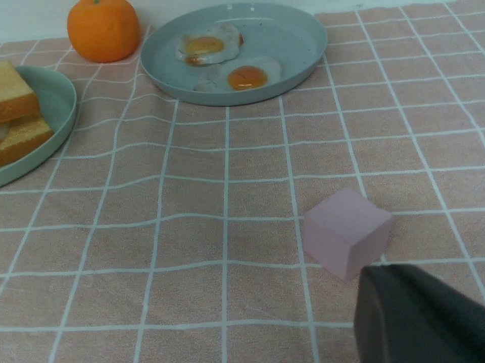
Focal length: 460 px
- required jaw opening for the pink cube: 5.1 cm
- the pink cube range from camera: 25.1 cm
